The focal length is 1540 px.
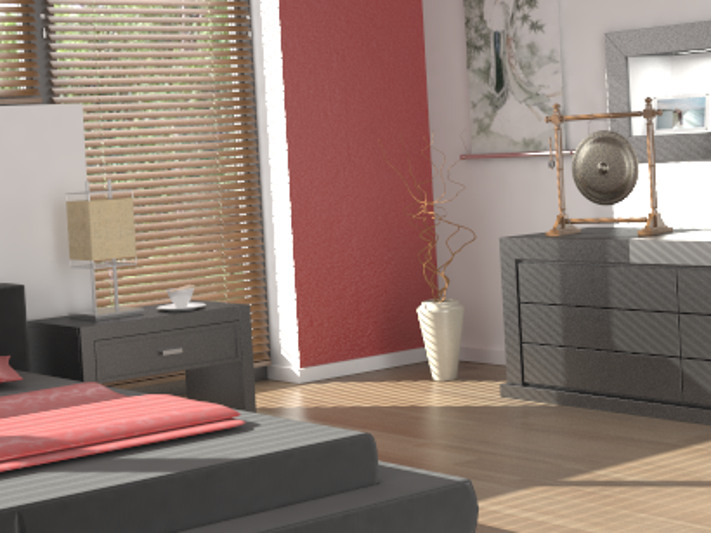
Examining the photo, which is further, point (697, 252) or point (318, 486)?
point (697, 252)

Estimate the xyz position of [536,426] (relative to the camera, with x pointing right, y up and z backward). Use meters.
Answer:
(0.62, -0.54, -5.26)

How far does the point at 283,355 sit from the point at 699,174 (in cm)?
195

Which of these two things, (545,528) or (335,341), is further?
(335,341)

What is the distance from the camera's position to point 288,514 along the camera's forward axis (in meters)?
3.42

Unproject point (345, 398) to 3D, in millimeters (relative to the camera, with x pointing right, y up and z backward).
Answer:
(-37, -513, -6056)

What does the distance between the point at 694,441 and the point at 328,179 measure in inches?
89.8

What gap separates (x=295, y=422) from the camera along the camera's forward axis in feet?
12.7

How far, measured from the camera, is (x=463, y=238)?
6.82 meters

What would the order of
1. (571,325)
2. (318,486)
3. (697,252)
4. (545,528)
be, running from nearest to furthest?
(318,486)
(545,528)
(697,252)
(571,325)

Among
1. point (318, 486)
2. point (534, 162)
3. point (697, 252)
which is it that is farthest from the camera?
point (534, 162)

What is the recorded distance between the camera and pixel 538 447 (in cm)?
492

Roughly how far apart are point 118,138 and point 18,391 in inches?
70.8

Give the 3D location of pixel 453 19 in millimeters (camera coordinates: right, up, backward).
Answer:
(433, 1086, -6731)

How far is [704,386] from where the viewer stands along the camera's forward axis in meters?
5.13

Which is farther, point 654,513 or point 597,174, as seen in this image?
point 597,174

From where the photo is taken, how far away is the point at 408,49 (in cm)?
684

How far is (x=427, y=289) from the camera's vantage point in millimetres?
6945

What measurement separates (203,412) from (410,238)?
3139mm

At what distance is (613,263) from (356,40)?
71.3 inches

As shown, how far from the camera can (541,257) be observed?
5657mm

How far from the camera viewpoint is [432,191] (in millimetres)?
6948

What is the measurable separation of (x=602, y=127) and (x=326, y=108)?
1204mm
